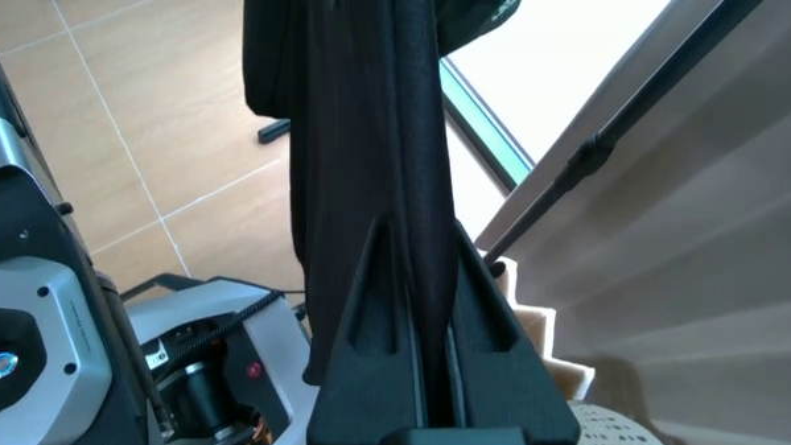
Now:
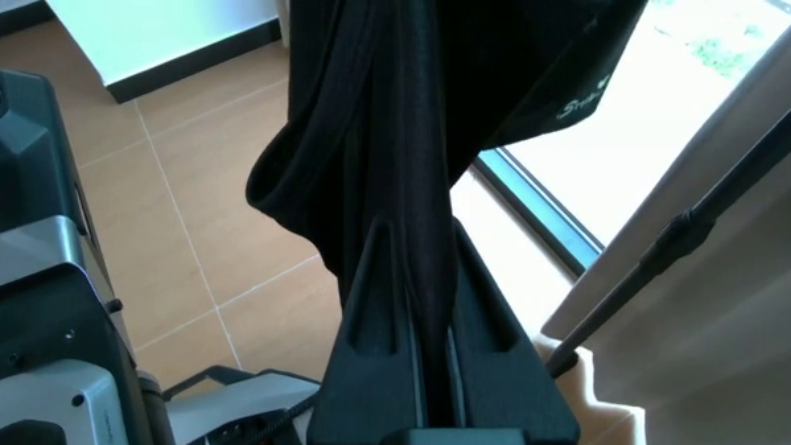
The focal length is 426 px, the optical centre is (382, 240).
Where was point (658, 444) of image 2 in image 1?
[562, 338]
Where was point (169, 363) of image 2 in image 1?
[118, 271]
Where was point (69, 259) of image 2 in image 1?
[12, 161]
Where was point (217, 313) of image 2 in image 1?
[162, 224]
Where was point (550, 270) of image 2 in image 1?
[487, 184]
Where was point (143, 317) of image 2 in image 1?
[87, 223]
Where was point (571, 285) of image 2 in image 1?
[503, 199]
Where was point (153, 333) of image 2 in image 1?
[98, 241]
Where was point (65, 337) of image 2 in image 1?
[19, 236]
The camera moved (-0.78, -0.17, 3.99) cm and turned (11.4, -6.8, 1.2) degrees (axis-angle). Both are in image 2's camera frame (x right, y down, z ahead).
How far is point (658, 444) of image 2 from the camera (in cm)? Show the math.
Match in image 1: (562, 338)
Lens distortion: small
With the camera's turn undone = (562, 338) rotated by (-11.4, 6.8, -1.2) degrees = (644, 438)
Disparity in x = 644 - 658 = -14 px
Pixels from centre = 644 - 382 = 262 px
Depth = (focal length · move right - pixels from centre · move ahead) / disparity = (426 · (-0.78) - 262 · 3.99) / (-14) = (-332.28 - 1045.38) / (-14) = -1377.66 / (-14) = 98.4 cm
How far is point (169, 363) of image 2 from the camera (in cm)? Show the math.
Match in image 1: (118, 271)
Lens distortion: small
With the camera's turn undone = (118, 271) rotated by (-11.4, 6.8, -1.2) degrees = (177, 359)
Disparity in x = 177 - 169 = 8 px, too small to triangulate
Depth ≈ 110.0 cm
